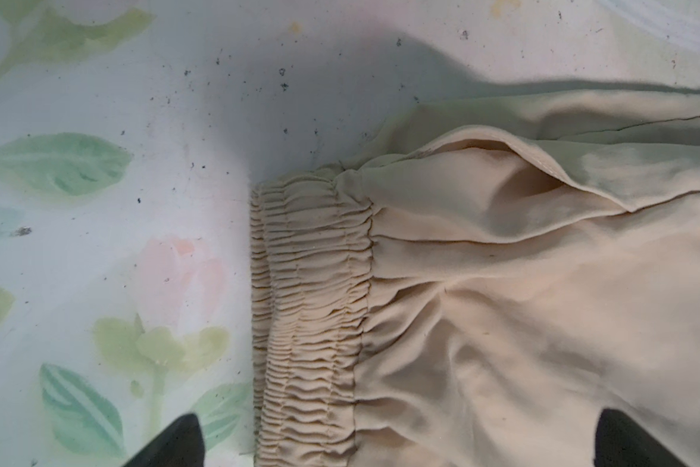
Gripper needs to line up with the beige shorts located at (553, 258). Right or left?
A) left
B) right
B
After a forward step of 7 inches, would the gripper's fingertips sit short of the beige shorts located at (553, 258)?
A) Yes
B) No
B
